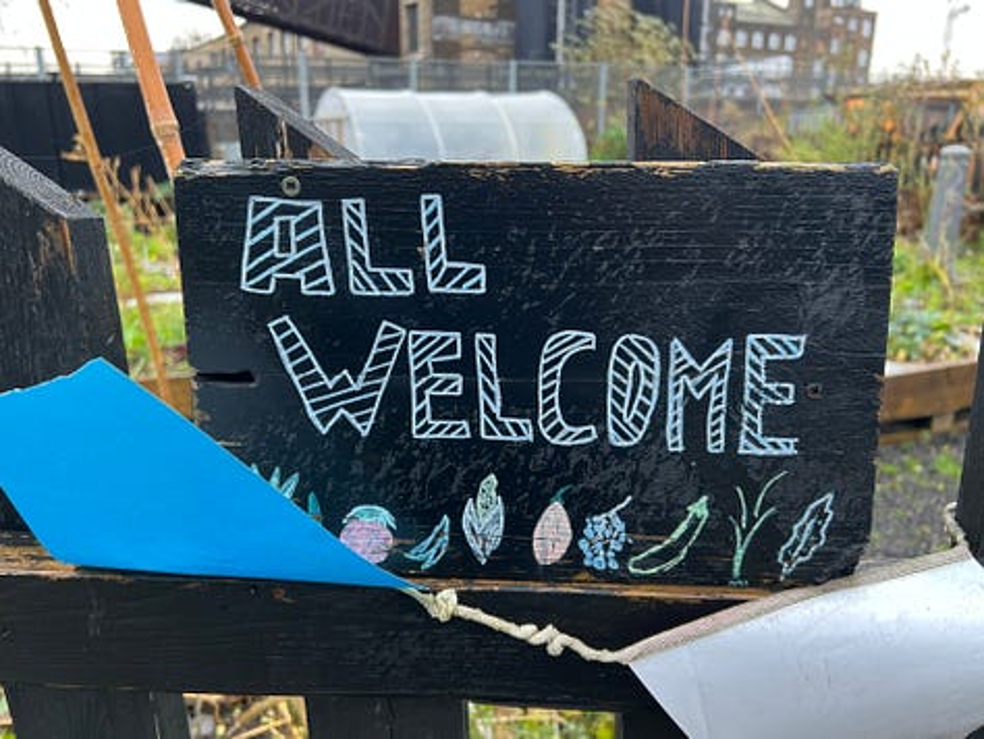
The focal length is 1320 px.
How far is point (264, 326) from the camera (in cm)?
73.9
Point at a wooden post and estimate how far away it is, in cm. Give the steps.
Position in the image: (673, 131)
Endpoints: (630, 111), (756, 158)
Size in pixels = sqrt((756 - 630)**2 + (158 - 111)**2) = 134 px
Real size ~ 8.9 cm
Distance from the camera = focal length * real size / size in pixels = 1320 * 8.9 / 134 = 87.7 cm
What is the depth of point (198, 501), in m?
0.744
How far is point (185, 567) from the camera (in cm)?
78.4
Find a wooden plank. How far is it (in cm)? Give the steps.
Position in the image: (544, 287)
Endpoints: (189, 324), (875, 387)
Size in pixels = sqrt((875 - 189)**2 + (387 - 324)**2) = 689 px
Real size ~ 38.2 cm
Distance from the camera = focal length * real size / size in pixels = 1320 * 38.2 / 689 = 73.2 cm
